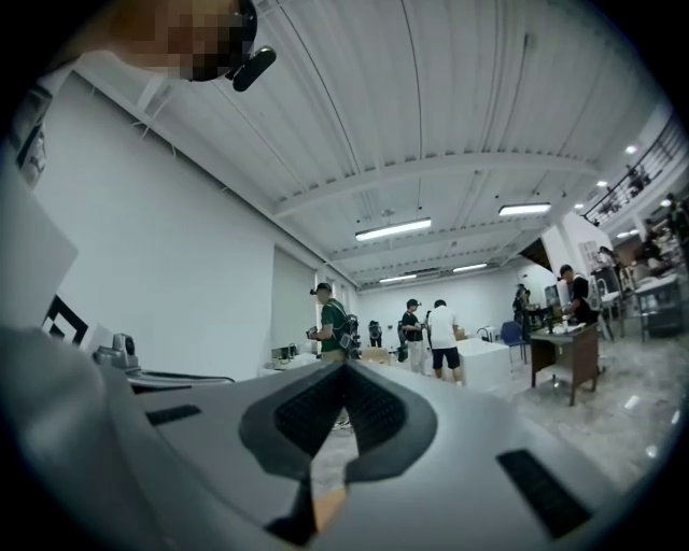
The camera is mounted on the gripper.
<question>distance camera the point at 437,366
I need it in meters. Answer in a sentence.</question>
<answer>Measured from the camera, the point at 437,366 is 2.28 metres away.</answer>
<question>What's the camera depth reading for the point at 205,212, in meters? Answer in a sentence.</question>
<answer>The point at 205,212 has a depth from the camera of 1.25 metres.</answer>
<question>Which has more distance from the camera: the point at 331,137 or the point at 362,173? Answer in a sentence.</question>
<answer>Comparing how far the point at 362,173 and the point at 331,137 are from the camera, the farther is the point at 362,173.</answer>
<question>how far is the point at 205,212 from the point at 286,337 in real life
I need it in meters. Answer in a sentence.</question>
<answer>Measured point to point, the point at 286,337 and the point at 205,212 are 2.01 metres apart.</answer>
<question>Camera distance of the point at 268,292, in meters? Answer in a sentence.</question>
<answer>The point at 268,292 has a depth from the camera of 2.02 metres.</answer>
